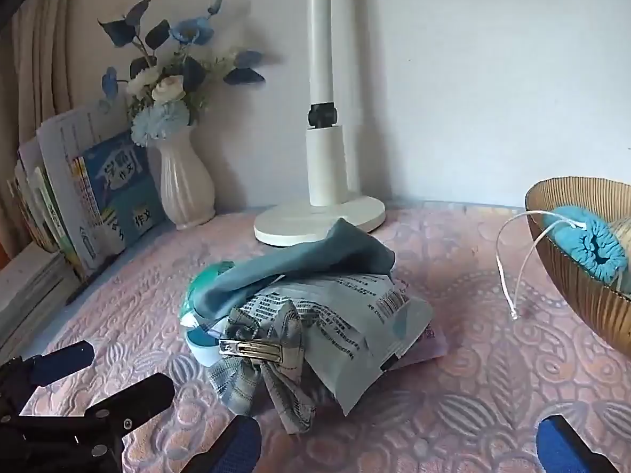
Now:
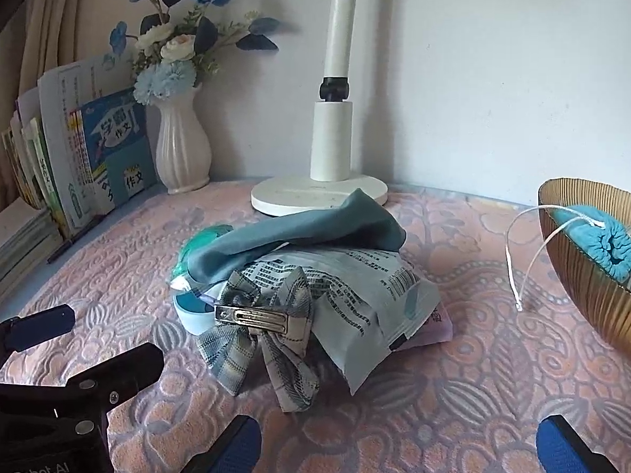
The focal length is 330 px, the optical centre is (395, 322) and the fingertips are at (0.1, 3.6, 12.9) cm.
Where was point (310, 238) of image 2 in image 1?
[302, 269]
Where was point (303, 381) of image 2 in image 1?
[300, 405]
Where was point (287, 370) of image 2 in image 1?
[286, 395]
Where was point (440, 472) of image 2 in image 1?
out of view
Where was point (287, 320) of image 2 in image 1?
[281, 350]
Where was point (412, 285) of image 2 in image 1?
[400, 306]
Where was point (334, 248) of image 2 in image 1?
[326, 276]
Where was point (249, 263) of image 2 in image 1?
[250, 297]
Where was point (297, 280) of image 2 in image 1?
[288, 313]
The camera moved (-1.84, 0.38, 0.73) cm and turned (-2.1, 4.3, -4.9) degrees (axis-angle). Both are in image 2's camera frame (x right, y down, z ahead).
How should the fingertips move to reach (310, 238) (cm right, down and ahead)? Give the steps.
In image 1: (302, 269)
Lens distortion: small
With the camera's turn undone = (302, 269) rotated by (2.1, -4.3, 4.9) degrees = (279, 246)
Disparity in x = 279 - 310 = -31 px
Pixels from centre = 279 - 395 = -116 px
Depth = (focal length * move right - pixels from centre * move ahead) / disparity = (330 * (-1.84) - (-116) * 0.73) / (-31) = (-607.2 - (-84.68)) / (-31) = -522.52 / (-31) = 16.9 cm
Right of the camera: about -4.6 cm
Down from the camera: about -4.5 cm
Offset = (right, down, depth) - fingertips = (-4.6, -4.5, 16.9) - (0.1, 3.6, 12.9) = (-4.7, -8.1, 4.0) cm
Would closing now pinch that exact spot? no
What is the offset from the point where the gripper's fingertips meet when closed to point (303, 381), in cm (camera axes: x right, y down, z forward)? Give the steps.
In image 1: (300, 405)
Lens distortion: small
With the camera's turn undone = (300, 405) rotated by (2.1, -4.3, 4.9) degrees = (267, 385)
Disparity in x = 267 - 303 = -36 px
Pixels from centre = 267 - 395 = -128 px
Depth = (focal length * move right - pixels from centre * move ahead) / disparity = (330 * (-1.84) - (-128) * 0.73) / (-36) = (-607.2 - (-93.44)) / (-36) = -513.76 / (-36) = 14.3 cm
Right of the camera: about -4.2 cm
Down from the camera: about 2.6 cm
Offset = (right, down, depth) - fingertips = (-4.2, 2.6, 14.3) - (0.1, 3.6, 12.9) = (-4.3, -1.0, 1.4) cm
Would closing now pinch that exact spot? no
